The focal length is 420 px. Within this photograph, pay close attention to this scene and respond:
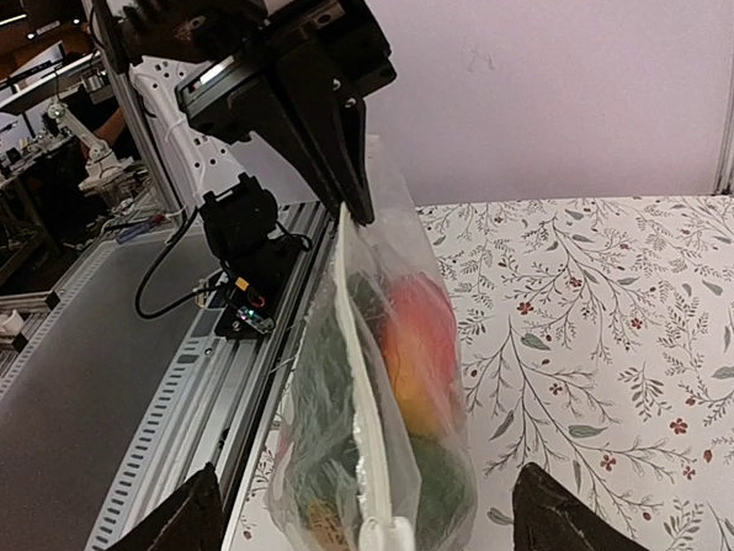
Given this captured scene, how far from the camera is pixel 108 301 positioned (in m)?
0.615

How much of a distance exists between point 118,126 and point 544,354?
1.373 meters

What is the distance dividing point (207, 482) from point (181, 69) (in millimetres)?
470

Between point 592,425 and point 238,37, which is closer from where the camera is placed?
point 238,37

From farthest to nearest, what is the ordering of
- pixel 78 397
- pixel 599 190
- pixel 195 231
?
pixel 195 231 → pixel 599 190 → pixel 78 397

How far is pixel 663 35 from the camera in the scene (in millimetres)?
443

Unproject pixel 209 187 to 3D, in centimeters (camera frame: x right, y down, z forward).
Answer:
(-17.5, -9.7, 43.9)

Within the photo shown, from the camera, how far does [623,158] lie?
57.9 centimetres

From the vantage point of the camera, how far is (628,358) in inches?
13.87

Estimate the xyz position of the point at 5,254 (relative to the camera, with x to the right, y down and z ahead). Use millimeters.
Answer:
(-2981, -175, 2569)

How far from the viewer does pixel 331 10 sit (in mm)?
161

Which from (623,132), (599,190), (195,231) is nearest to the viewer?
(623,132)

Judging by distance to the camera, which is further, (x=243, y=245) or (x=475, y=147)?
(x=475, y=147)

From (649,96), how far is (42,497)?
980 mm

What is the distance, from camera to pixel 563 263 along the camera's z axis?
477 mm

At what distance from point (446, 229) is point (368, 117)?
0.211 metres

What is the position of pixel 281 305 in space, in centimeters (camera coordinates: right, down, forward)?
(-10.7, 3.7, 51.9)

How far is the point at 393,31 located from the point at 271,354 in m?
0.463

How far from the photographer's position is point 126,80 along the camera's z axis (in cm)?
58.6

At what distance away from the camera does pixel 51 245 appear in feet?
9.338

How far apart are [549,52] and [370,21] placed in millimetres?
463

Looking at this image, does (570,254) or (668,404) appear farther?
(570,254)

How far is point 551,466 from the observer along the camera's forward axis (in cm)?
29.3
